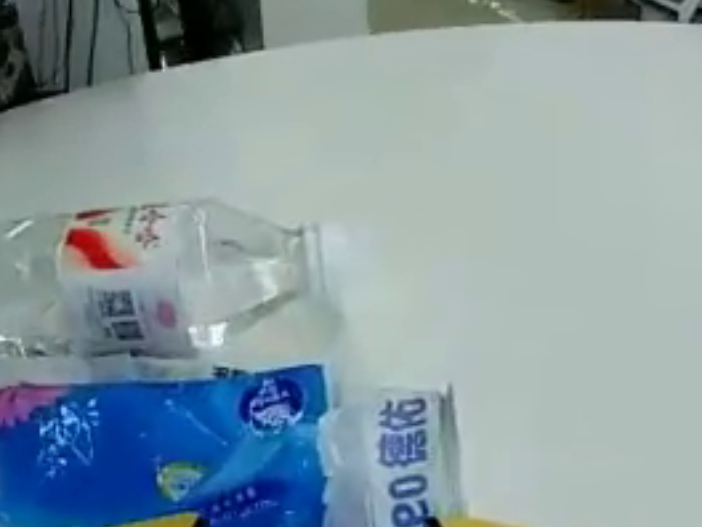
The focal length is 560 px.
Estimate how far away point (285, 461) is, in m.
0.138
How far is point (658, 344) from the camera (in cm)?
21.8
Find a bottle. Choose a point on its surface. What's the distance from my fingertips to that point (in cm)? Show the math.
Where the fingertips would meet: pixel (348, 495), depth ~ 12.8 cm
Bottle: pixel (211, 283), depth ~ 20.6 cm
Forward = object depth - fingertip depth = 20.6 - 12.8 = 7.8 cm
Right of the fingertips ~ -4.5 cm
Down from the fingertips ~ -4.9 cm
Straight-line distance = sqrt(forward**2 + right**2 + down**2) = sqrt(7.8**2 + (-4.5)**2 + (-4.9)**2) = 10.3 cm
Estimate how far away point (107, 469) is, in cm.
15.5
